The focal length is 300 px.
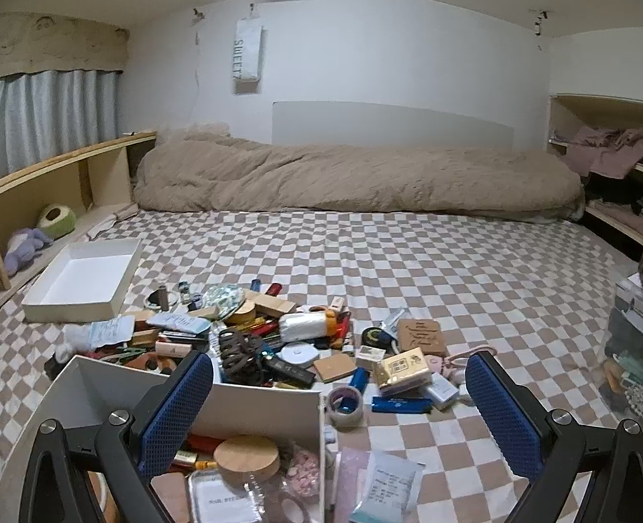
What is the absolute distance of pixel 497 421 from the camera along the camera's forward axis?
7.3 centimetres

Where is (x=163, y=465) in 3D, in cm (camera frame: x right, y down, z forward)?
(-4.8, 6.0, 6.4)

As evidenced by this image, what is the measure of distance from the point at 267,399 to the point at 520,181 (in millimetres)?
1181

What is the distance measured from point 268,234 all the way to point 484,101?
3.889ft

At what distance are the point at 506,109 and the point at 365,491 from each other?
5.223ft

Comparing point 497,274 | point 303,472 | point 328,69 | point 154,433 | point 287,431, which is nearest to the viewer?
point 154,433

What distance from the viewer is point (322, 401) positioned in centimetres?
24.0

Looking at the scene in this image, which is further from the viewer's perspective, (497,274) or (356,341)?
(497,274)

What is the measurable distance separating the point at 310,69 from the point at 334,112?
0.237 metres

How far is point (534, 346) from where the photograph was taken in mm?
422

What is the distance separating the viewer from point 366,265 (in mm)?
715

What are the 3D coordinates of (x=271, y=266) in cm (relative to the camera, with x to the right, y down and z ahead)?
(-12.2, 1.1, 71.2)

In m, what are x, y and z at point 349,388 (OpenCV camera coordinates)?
(0.033, 0.159, 0.350)

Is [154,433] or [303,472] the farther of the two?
[303,472]

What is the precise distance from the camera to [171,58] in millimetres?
1085

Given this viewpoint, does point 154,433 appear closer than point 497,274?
Yes

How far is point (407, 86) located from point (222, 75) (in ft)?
2.793

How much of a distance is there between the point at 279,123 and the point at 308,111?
141mm

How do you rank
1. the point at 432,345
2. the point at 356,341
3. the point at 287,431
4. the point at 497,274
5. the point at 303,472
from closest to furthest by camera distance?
1. the point at 303,472
2. the point at 287,431
3. the point at 432,345
4. the point at 356,341
5. the point at 497,274

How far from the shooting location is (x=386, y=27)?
1009 millimetres

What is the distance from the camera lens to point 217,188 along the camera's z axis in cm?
106.1

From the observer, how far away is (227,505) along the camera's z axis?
208 millimetres

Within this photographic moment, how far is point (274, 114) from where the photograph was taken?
1.227 meters
